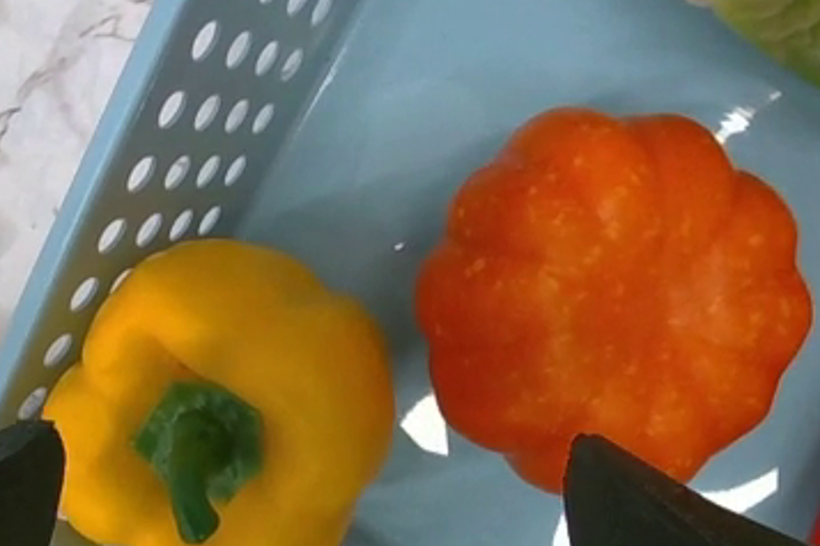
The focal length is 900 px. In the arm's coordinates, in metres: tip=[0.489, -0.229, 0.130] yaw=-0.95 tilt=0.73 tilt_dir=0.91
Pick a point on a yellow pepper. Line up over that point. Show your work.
Yellow pepper: at (223, 411)
Spot straight below the gripper: (353, 408)
Offset right in the picture ≈ -0.025 m
Offset up in the picture ≈ -0.001 m
Picture right, in the arm's axes = (cos(yaw), sin(yaw)) = (cos(-0.95), sin(-0.95)) = (0.582, -0.813)
Picture up, in the arm's axes = (-sin(yaw), cos(yaw)) = (0.813, 0.582)
Move = offset right * picture right + offset up * picture up = -0.025 * (0.582, -0.813) + (-0.001) * (0.813, 0.582) = (-0.015, 0.020) m
Target = tip + move = (0.489, -0.229) + (-0.015, 0.020) = (0.474, -0.209) m
Length of the move = sqrt((-0.015)^2 + 0.020^2) = 0.025 m
Already lined up (within 0.02 m)? 0.025 >= 0.02, so no
